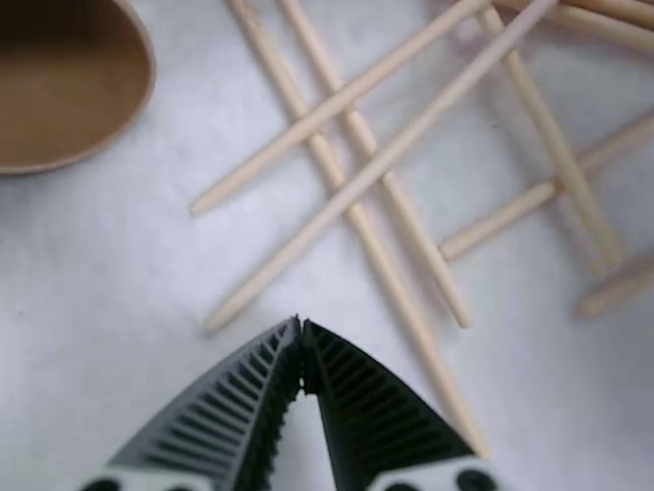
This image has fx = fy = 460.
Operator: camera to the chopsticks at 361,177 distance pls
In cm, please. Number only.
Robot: 14.5
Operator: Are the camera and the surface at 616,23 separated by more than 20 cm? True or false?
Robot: False
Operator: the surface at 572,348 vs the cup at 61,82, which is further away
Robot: cup at 61,82
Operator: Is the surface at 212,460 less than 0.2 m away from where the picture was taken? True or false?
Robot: True
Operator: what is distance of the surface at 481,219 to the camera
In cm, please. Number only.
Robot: 13.8
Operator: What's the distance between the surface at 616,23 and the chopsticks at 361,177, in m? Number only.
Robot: 0.091
